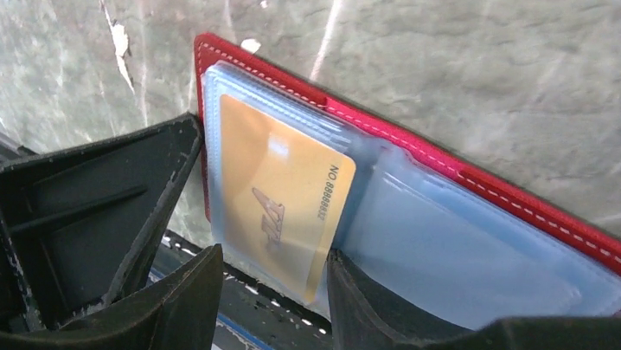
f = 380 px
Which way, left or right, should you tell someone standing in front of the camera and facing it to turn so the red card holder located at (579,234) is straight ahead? left
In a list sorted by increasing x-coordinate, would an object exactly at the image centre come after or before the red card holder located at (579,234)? before
